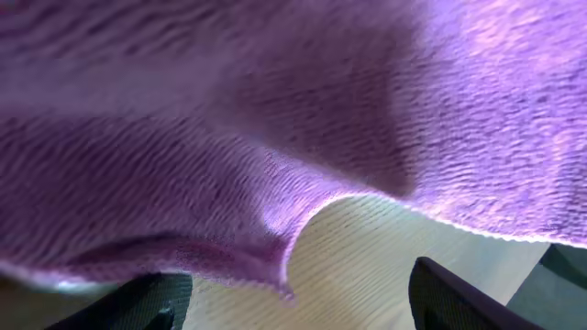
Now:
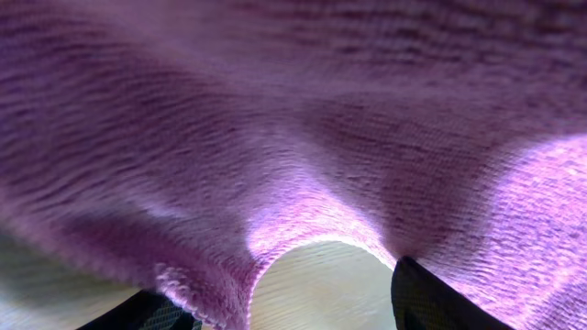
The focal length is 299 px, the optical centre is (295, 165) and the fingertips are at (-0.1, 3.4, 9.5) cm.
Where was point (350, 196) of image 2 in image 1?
[303, 156]
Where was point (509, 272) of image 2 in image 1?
[491, 164]
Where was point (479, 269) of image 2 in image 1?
[459, 174]
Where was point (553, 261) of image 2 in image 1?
[535, 135]
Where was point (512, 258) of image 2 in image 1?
[485, 149]
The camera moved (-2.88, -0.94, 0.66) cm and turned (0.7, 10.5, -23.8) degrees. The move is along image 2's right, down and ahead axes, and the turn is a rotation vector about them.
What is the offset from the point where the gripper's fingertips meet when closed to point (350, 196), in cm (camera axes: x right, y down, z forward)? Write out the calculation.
Match in image 1: (303, 156)
Lens distortion: small
Corrected for the turn = (303, 156) rotated by (-0.7, -10.5, 23.8) degrees = (252, 152)
Parallax in x = 252 - 350 = -98 px
Pixels from centre = 252 - 295 = -43 px
Depth = (focal length * move right - pixels from centre * move ahead) / parallax = (299 * (-2.88) - (-43) * 0.66) / (-98) = (-861.12 - (-28.38)) / (-98) = -832.74 / (-98) = 8.5 cm
Right of the camera = (x - centre x) * depth / focal length = (350 - 295) * 8.5 / 299 = 1.6 cm
Down from the camera = (y - centre y) * depth / focal length = (196 - 165) * 8.5 / 299 = 0.9 cm
Offset = (right, down, depth) - fingertips = (1.6, 0.9, 8.5) - (-0.1, 3.4, 9.5) = (1.7, -2.5, -1.0) cm
Between the fingers? no
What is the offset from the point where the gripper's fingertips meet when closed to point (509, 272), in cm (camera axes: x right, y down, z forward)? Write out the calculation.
Match in image 1: (491, 164)
Lens distortion: small
Corrected for the turn = (491, 164) rotated by (-0.7, -10.5, 23.8) degrees = (407, 229)
Parallax in x = 407 - 509 = -102 px
Pixels from centre = 407 - 295 = 112 px
Depth = (focal length * move right - pixels from centre * move ahead) / parallax = (299 * (-2.88) - 112 * 0.66) / (-102) = (-861.12 - 73.92) / (-102) = -935.04 / (-102) = 9.2 cm
Right of the camera = (x - centre x) * depth / focal length = (509 - 295) * 9.2 / 299 = 6.6 cm
Down from the camera = (y - centre y) * depth / focal length = (272 - 165) * 9.2 / 299 = 3.3 cm
Offset = (right, down, depth) - fingertips = (6.6, 3.3, 9.2) - (-0.1, 3.4, 9.5) = (6.7, -0.1, -0.3) cm
Between the fingers? no
